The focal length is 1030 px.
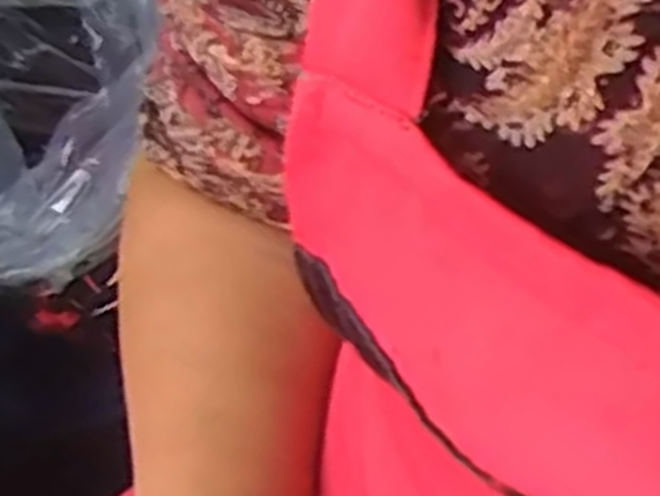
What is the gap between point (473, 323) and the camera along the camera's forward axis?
167 mm

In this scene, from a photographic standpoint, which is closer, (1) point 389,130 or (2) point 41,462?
(1) point 389,130

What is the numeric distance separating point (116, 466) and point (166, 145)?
18.99 inches

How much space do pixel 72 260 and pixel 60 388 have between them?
130mm

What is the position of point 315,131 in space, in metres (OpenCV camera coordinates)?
(-0.003, -0.023, 0.205)

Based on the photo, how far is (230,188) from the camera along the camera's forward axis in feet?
1.129

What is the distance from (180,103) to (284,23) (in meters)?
0.086

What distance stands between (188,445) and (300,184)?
113 mm

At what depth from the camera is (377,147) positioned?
191mm

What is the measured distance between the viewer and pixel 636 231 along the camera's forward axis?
0.562 feet

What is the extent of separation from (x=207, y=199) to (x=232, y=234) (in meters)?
0.020

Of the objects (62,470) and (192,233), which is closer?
(192,233)

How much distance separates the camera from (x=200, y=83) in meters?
0.315

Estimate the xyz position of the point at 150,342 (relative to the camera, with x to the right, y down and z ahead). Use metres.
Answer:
(-0.056, 0.030, 0.325)

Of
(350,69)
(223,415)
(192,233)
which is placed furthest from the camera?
(192,233)

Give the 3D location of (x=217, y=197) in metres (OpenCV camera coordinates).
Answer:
(-0.038, -0.017, 0.352)

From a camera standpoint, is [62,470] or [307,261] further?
[62,470]

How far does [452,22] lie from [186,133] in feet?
0.573

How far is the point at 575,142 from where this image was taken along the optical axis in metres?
0.176

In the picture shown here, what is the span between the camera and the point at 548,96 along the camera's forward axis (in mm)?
179

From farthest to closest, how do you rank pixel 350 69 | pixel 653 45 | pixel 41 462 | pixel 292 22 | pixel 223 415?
pixel 41 462, pixel 223 415, pixel 292 22, pixel 350 69, pixel 653 45

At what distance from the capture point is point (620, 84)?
173mm

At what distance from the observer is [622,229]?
0.566 ft
